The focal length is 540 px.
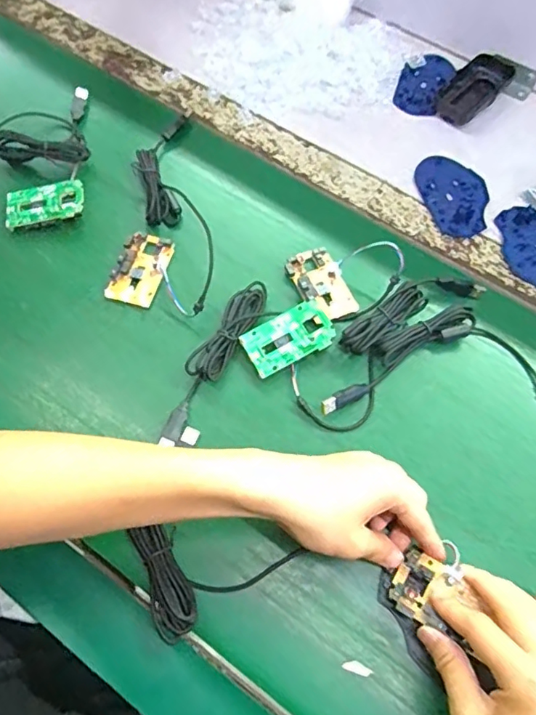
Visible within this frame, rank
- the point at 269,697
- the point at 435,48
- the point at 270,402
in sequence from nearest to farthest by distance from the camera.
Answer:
the point at 269,697 → the point at 270,402 → the point at 435,48

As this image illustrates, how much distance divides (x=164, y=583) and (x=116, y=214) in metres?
0.364

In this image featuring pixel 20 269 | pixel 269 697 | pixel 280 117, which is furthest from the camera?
pixel 280 117

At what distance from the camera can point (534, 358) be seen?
1.620 feet

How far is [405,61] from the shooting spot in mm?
682

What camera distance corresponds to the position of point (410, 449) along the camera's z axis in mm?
459

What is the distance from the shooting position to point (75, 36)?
68.5 cm

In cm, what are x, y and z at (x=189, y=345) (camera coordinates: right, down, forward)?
(-7.2, -1.1, 49.2)

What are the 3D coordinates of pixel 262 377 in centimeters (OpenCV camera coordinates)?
(-0.5, 1.8, 47.3)

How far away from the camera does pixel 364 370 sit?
1.593 feet

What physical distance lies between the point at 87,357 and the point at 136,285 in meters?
0.083

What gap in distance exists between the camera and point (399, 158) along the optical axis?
0.608 metres

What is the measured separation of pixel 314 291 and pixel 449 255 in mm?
151

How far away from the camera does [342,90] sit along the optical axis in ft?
2.120

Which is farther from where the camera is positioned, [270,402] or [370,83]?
[370,83]

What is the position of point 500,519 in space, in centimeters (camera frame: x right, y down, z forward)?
(18.7, 13.1, 43.2)

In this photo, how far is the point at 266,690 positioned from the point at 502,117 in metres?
0.663

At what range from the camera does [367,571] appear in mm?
410

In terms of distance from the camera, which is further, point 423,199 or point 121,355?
point 423,199

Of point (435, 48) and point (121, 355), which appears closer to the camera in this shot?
point (121, 355)

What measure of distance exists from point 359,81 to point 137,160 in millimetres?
293

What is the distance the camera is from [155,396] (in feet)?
1.535

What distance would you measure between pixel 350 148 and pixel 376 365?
27.8cm
